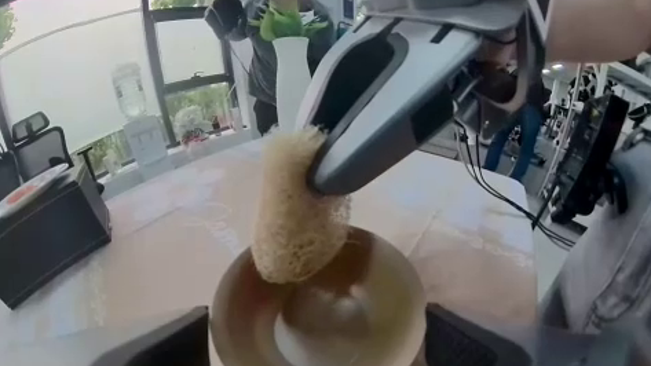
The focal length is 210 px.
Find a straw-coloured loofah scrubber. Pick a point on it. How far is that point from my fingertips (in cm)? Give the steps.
Where the fingertips would meet: pixel (337, 301), depth ≈ 11.0 cm
Straw-coloured loofah scrubber: pixel (296, 212), depth ≈ 10.6 cm
Ahead = object depth − fingertip depth = 10.6 − 11.0 = -0.4 cm
Right of the fingertips ≈ -2.2 cm
Down from the fingertips ≈ -5.0 cm
Distance = √(ahead² + right² + down²) = √((-0.4)² + (-2.2)² + (-5.0)²) = 5.5 cm
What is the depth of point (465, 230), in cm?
20.3
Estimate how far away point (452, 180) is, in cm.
29.6
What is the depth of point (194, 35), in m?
1.695
